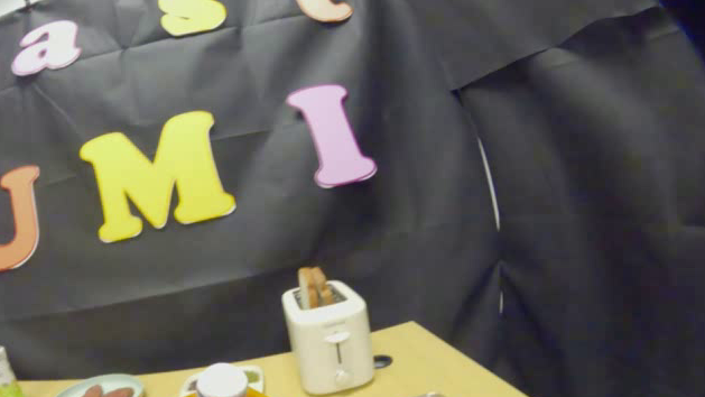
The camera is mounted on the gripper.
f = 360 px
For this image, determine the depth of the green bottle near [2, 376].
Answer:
Somewhere near 14.0 in.
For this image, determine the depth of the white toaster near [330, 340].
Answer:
Somewhere near 20.5 in.
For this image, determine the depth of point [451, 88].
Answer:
Somewhere near 41.3 in.
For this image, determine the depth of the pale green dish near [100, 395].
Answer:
Somewhere near 18.9 in.
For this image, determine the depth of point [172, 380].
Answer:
Somewhere near 23.6 in.
